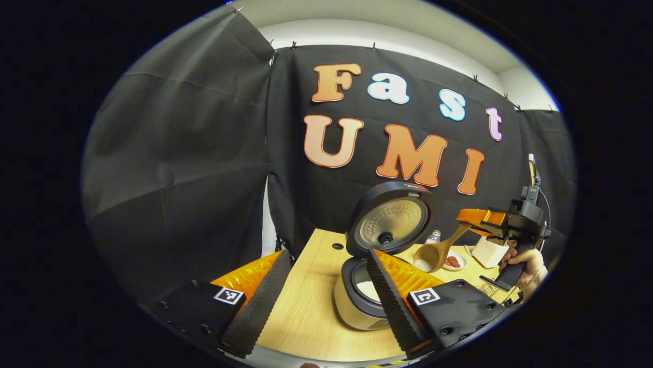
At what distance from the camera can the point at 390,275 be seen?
9.7cm

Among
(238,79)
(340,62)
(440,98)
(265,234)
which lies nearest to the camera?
(238,79)

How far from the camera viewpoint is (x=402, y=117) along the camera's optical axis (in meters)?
0.755

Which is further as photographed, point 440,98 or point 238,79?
point 440,98

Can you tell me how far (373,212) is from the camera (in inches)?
13.94

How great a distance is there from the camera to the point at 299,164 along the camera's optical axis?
985 mm

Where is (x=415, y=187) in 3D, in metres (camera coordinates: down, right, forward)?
(0.008, 0.205, 0.341)

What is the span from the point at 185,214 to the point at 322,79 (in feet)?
3.343

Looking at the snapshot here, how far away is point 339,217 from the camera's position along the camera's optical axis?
3.185 ft

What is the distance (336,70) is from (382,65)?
0.283 m

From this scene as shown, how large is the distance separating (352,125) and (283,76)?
23.60 inches

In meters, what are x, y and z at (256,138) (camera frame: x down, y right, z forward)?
(-0.290, -0.392, 0.846)

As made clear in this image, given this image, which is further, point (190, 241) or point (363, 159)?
point (363, 159)

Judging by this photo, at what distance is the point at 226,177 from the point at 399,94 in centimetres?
100.6

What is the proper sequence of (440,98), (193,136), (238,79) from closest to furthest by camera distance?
(193,136) < (238,79) < (440,98)

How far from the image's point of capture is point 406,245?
0.407 meters

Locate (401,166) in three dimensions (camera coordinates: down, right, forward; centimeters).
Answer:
(-10.2, 39.1, 80.0)

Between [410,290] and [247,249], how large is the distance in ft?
3.543

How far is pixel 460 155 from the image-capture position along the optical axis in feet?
2.360

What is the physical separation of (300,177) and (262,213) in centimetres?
38.1

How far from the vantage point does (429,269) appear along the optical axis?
25.4 centimetres

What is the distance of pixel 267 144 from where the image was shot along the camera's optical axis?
93.6cm

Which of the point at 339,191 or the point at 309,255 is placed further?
the point at 339,191
